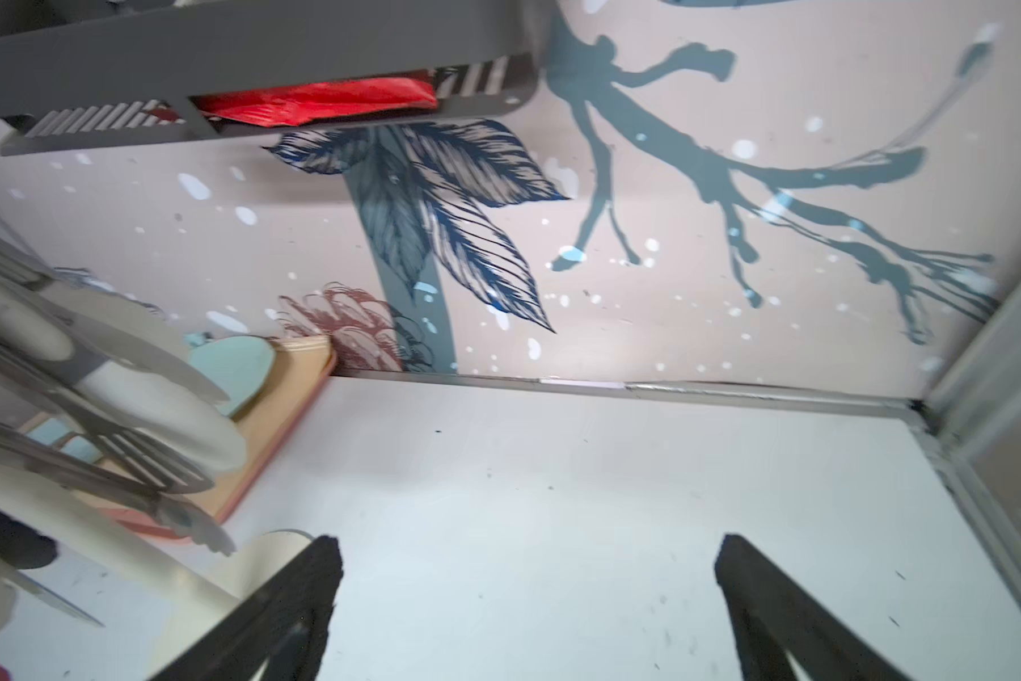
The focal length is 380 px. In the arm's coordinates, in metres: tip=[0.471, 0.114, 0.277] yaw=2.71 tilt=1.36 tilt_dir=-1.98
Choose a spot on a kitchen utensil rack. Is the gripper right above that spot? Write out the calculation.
Kitchen utensil rack: at (75, 81)
Where the gripper would land: below the picture
Gap right in the picture ~ -0.250 m
Gap up in the picture ~ 0.204 m
Picture right, in the arm's axes = (cos(yaw), sin(yaw)) = (cos(2.71), sin(2.71)) = (-0.908, 0.418)
Picture up, in the arm's axes = (-sin(yaw), cos(yaw)) = (-0.418, -0.908)
Move = gap right * picture right + gap up * picture up = -0.250 * (-0.908, 0.418) + 0.204 * (-0.418, -0.908) = (0.142, -0.290) m
Goal = tip + move = (0.471, 0.114) + (0.142, -0.290) = (0.613, -0.176) m
Length of the move = sqrt(0.142**2 + (-0.290)**2) = 0.323 m
Lined up (within 0.02 m)? 0.323 >= 0.02, so no
